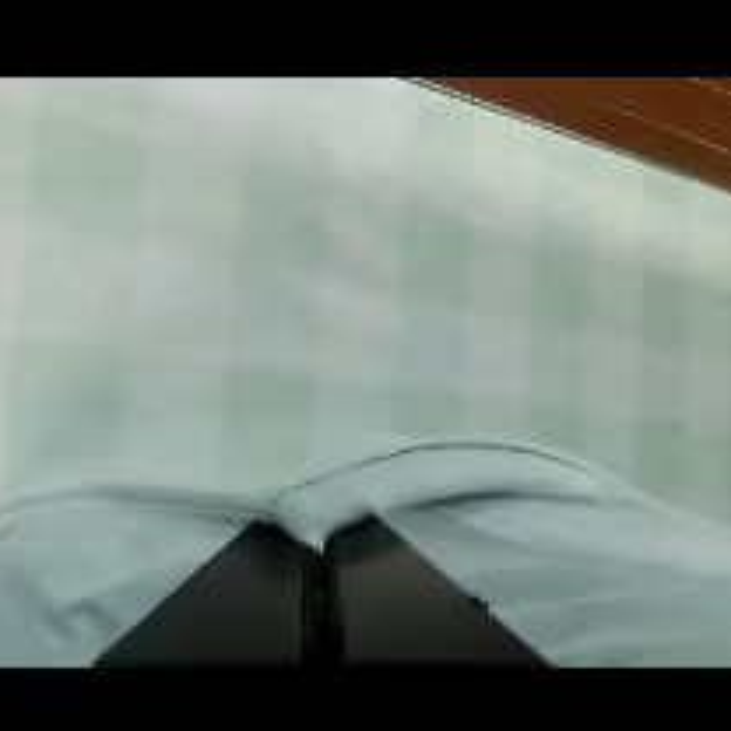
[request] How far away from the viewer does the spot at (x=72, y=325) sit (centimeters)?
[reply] 29.4 centimeters
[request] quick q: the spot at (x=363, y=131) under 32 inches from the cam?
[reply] Yes
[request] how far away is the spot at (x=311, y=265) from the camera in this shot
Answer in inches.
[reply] 13.6 inches
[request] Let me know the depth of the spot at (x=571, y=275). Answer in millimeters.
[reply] 424 millimeters
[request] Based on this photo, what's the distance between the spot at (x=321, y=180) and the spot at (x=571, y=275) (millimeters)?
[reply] 143 millimeters
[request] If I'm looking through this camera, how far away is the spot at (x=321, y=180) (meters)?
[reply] 0.353 meters
